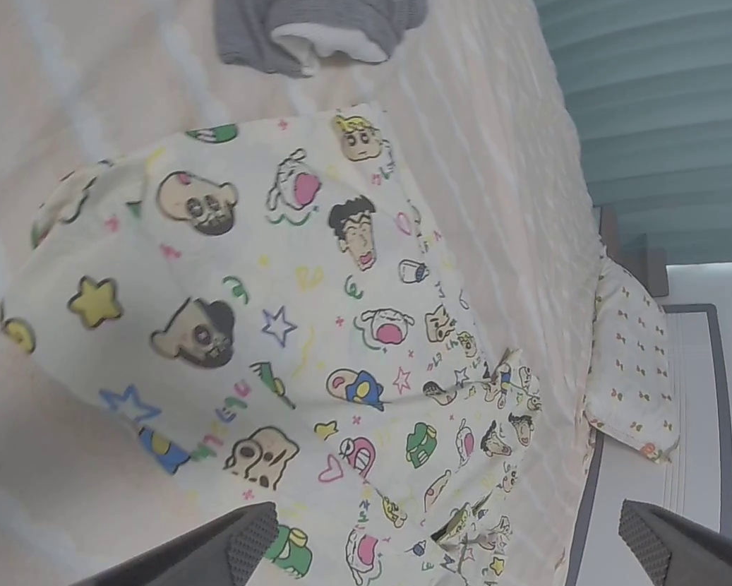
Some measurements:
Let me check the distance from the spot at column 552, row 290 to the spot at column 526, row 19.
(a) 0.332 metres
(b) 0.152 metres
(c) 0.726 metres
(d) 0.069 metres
(c)
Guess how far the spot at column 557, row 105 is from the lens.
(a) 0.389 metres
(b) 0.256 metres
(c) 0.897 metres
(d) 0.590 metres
(c)
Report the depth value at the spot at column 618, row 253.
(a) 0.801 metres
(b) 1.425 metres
(b)
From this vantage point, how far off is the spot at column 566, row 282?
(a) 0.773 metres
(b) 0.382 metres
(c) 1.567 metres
(a)
